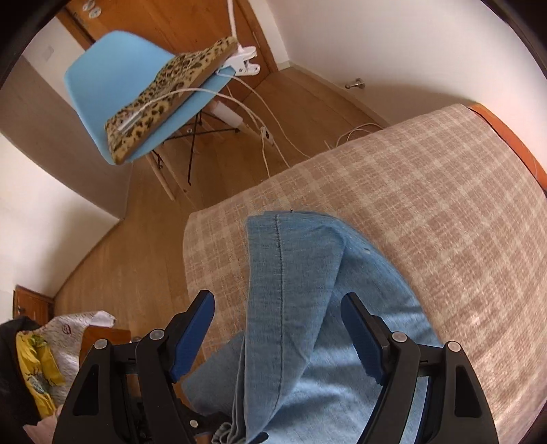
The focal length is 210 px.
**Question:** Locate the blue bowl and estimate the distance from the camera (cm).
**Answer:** This photo doesn't show any blue bowl.

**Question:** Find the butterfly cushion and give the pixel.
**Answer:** This photo doesn't show any butterfly cushion.

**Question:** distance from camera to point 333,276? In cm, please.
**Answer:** Somewhere near 16cm.

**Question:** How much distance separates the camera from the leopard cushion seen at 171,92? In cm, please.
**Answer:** Estimated at 28cm.

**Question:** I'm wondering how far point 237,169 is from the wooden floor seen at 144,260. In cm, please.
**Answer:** I'd say 55cm.

